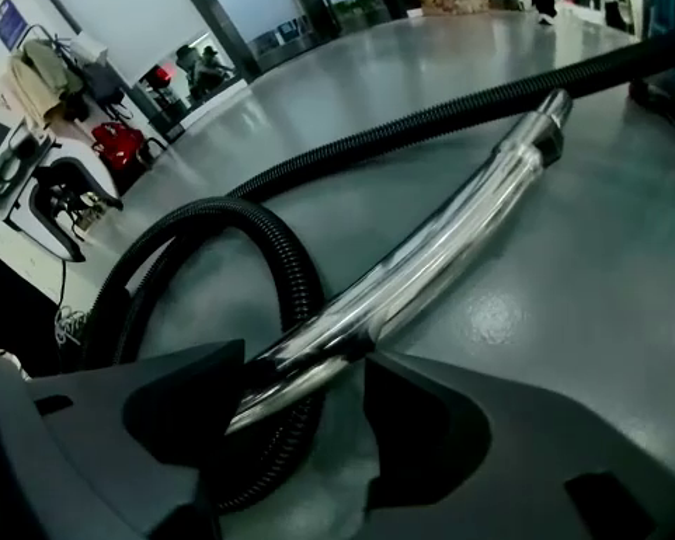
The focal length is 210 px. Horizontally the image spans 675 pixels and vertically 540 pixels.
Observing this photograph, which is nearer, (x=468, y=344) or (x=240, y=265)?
(x=468, y=344)

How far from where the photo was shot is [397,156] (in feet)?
0.87

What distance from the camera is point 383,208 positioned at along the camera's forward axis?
0.760 feet

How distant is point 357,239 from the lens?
223 millimetres

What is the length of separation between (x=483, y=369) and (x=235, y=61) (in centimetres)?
227.7

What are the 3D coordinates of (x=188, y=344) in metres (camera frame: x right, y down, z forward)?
(-0.178, 0.097, 0.218)

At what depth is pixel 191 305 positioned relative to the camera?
249 mm

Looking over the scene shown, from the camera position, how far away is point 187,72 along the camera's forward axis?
107.8cm

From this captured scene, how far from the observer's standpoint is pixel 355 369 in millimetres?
164

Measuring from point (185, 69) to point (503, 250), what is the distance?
2.38 m

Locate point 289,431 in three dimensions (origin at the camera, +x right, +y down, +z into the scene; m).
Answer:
(-0.033, 0.128, 0.146)

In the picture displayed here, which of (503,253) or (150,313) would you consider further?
(150,313)

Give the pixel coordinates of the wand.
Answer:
(421, 265)

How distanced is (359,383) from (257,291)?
0.14 m

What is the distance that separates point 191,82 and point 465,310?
7.737ft

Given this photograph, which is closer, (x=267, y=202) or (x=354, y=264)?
(x=354, y=264)

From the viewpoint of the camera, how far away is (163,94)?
43.46 inches

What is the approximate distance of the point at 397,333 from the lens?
0.555 feet
